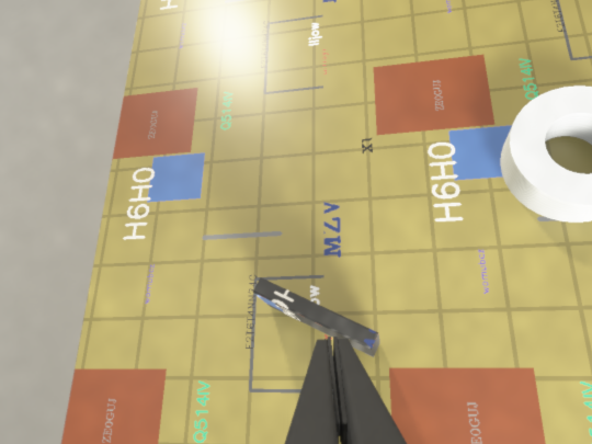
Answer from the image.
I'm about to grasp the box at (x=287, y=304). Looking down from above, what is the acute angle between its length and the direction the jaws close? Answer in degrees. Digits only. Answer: 29
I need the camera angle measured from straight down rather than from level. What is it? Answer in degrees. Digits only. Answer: 25
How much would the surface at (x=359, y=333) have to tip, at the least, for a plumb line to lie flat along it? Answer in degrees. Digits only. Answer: 89
